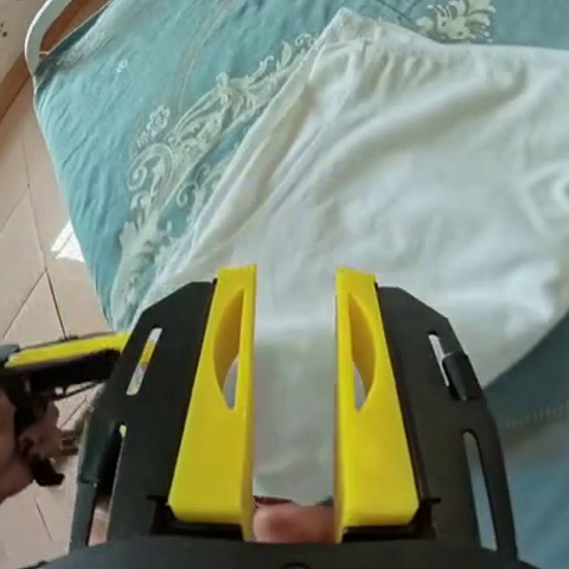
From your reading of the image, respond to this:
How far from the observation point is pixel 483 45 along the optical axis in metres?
0.295

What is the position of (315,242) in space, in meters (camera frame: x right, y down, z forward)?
(0.024, -0.034, 0.310)

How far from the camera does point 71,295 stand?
1.497 meters

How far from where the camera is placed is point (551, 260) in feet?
0.766

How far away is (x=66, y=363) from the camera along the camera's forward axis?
0.941ft

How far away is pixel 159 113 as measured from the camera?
47.3 centimetres

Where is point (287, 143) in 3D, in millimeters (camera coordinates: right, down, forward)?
(2, -127, 340)

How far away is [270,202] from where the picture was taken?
33.2 centimetres

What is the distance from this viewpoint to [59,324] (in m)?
1.505

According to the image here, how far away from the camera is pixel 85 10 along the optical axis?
2.116 meters

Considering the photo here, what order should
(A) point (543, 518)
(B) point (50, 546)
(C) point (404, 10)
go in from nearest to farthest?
(A) point (543, 518), (C) point (404, 10), (B) point (50, 546)

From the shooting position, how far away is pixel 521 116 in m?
0.253

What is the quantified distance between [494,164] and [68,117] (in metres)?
0.663

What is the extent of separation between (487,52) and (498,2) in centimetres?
10.1

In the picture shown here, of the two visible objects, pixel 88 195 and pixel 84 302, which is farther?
pixel 84 302

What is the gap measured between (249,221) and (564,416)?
29.5cm

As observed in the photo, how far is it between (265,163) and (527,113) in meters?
0.227

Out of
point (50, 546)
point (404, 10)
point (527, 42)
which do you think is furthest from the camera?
point (50, 546)

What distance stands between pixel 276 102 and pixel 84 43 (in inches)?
22.82

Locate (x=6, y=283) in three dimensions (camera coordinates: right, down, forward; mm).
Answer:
(-1545, -8, 1847)

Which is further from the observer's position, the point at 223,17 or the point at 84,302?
the point at 84,302

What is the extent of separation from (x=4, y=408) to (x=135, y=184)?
0.304 m

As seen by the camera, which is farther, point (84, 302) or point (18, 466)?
point (84, 302)
